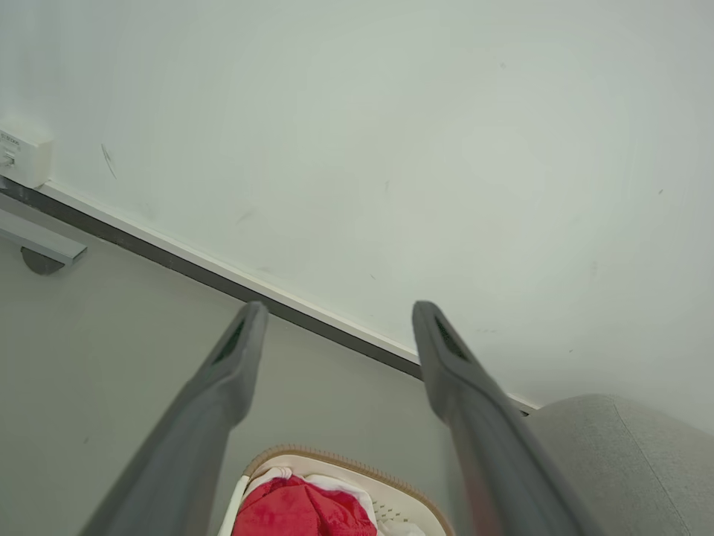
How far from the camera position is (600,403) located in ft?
1.93

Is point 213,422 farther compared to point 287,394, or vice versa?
point 287,394

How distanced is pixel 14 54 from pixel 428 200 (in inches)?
29.37

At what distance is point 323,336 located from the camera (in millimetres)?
841

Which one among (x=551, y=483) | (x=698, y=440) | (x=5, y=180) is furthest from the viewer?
(x=5, y=180)

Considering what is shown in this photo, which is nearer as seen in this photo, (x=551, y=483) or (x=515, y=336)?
(x=551, y=483)

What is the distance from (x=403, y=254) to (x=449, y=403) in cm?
65.4

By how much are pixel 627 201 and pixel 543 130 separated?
210mm

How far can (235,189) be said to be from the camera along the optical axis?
0.67 m

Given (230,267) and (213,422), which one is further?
(230,267)

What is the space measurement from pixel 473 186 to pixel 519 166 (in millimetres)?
79

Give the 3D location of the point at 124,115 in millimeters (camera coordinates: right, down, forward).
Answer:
(-401, -264, 602)

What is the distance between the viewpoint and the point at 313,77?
0.57 meters

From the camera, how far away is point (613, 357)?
852 mm

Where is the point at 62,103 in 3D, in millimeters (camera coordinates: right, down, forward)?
(-511, -289, 591)

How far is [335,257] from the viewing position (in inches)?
29.06

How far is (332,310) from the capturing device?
0.81 m

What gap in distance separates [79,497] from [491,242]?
75.0 centimetres

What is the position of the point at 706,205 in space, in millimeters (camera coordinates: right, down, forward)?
(613, -110, 656)

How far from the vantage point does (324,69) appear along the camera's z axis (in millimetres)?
563

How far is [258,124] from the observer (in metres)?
0.61

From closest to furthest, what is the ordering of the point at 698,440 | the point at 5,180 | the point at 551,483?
the point at 551,483 → the point at 698,440 → the point at 5,180

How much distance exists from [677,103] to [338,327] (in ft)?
2.30
